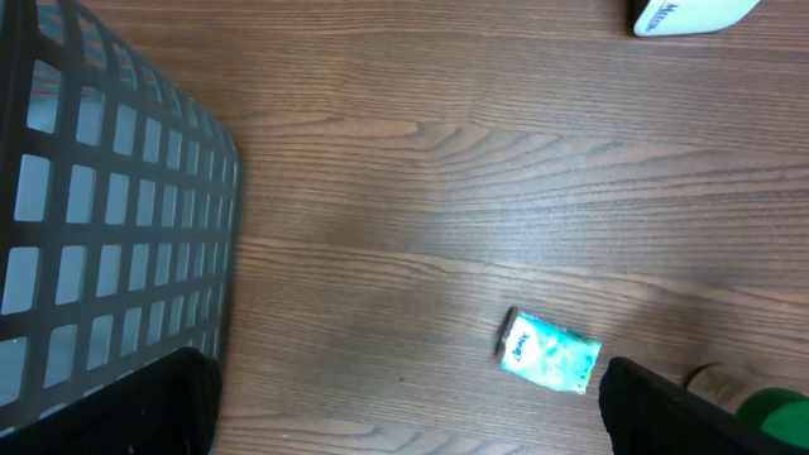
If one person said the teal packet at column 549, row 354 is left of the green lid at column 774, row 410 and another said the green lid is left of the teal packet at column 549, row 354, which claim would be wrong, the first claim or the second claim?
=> the second claim
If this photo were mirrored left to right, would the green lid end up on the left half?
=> yes
